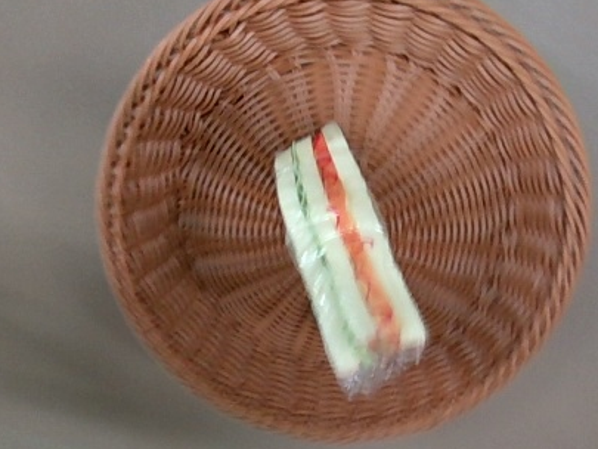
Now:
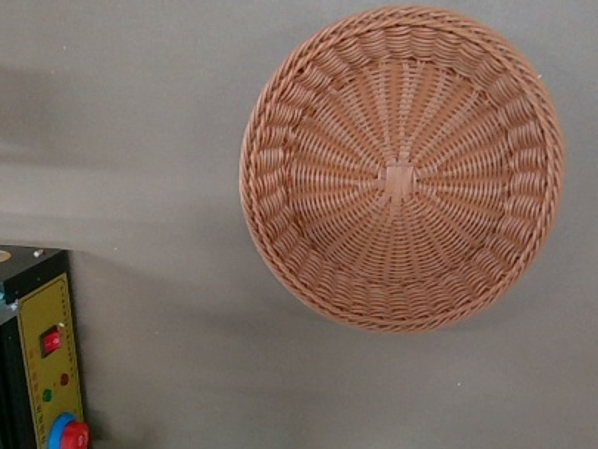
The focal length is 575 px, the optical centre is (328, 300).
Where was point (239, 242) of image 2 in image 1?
[99, 255]
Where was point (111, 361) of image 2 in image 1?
out of view
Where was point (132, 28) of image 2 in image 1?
out of view
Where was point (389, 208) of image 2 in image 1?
hidden
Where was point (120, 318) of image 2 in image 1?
out of view
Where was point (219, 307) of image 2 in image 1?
[57, 333]
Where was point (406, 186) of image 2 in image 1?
hidden
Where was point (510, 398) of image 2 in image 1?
out of view
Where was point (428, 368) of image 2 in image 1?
out of view
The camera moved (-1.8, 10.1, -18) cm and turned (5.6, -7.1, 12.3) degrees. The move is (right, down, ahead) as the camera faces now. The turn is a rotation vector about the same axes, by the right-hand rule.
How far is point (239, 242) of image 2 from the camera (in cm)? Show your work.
In image 1: (99, 255)
Lens distortion: small
Corrected for the turn = (99, 255) rotated by (-5.6, 7.1, -12.3) degrees = (179, 352)
Disparity in y = 352 - 242 = 110 px
Pixels from centre = 352 - 300 = 52 px
Depth = (focal length * move down - pixels from centre * move ahead) / disparity = (575 * 10.1 - 52 * (-18)) / 110 = (5807.5 - (-936)) / 110 = 6743.5 / 110 = 61.3 cm
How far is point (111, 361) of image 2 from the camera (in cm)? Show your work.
In image 1: out of view, so can't triangulate
Estimated depth ≈ 67.8 cm
